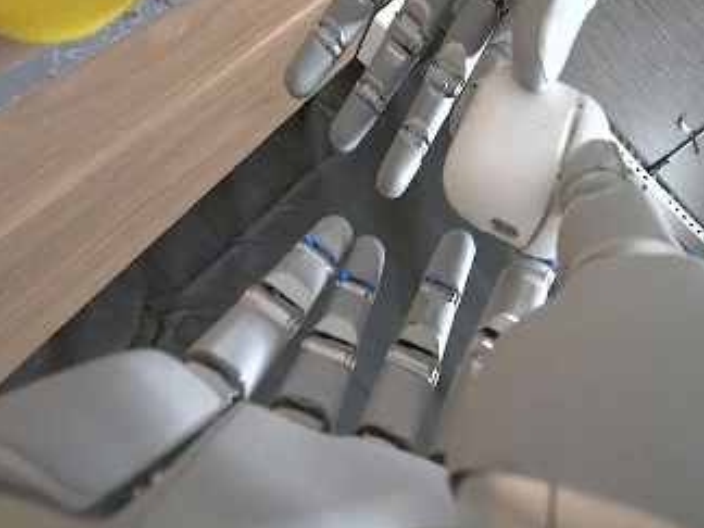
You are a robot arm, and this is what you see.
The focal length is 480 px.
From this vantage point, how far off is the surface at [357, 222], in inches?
27.3

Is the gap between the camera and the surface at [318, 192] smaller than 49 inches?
yes

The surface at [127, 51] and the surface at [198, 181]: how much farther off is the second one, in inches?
8.6

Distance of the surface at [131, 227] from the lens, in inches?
18.6

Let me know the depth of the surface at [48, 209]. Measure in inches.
13.9

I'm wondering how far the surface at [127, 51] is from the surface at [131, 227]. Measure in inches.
7.2

